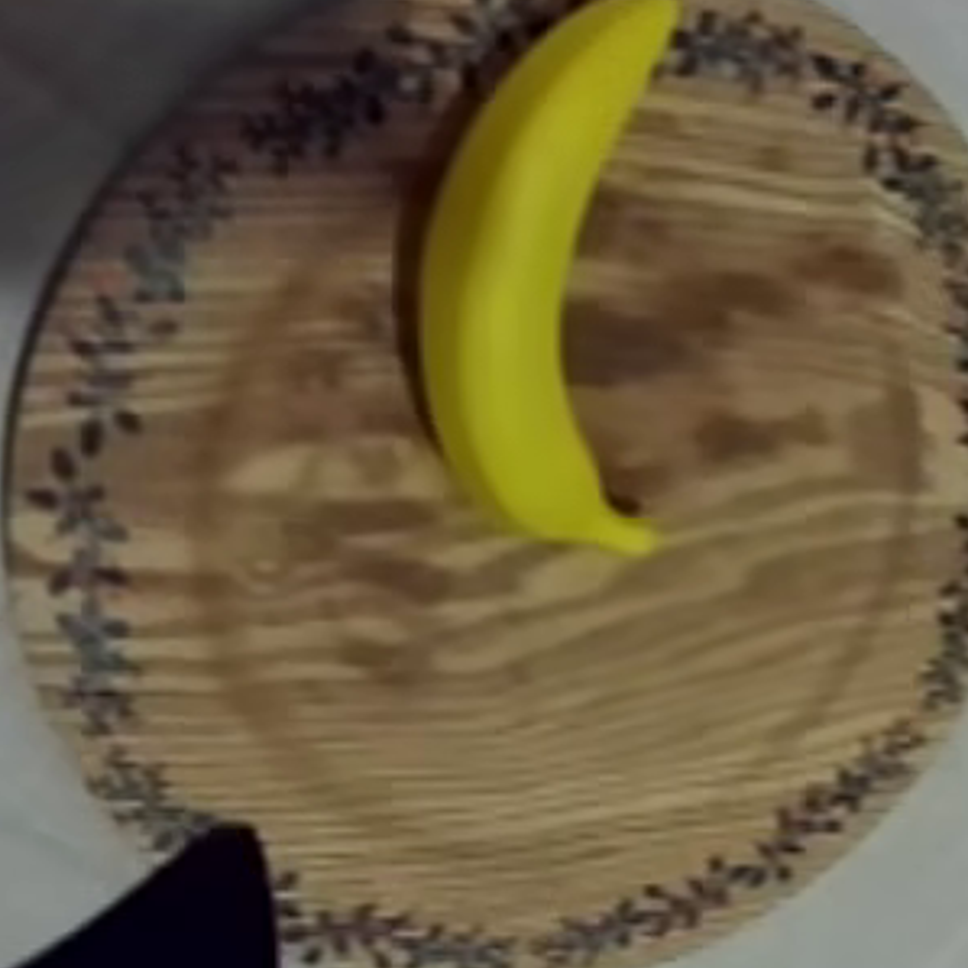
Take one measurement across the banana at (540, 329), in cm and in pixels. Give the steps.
True span ≈ 12.7 cm
Edge pixels: (532, 535), (554, 27)
Span in the image = √((554 - 532)² + (535 - 27)²) = 508 px
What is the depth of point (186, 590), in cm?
30.8
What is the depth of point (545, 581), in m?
0.351
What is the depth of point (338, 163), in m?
0.292
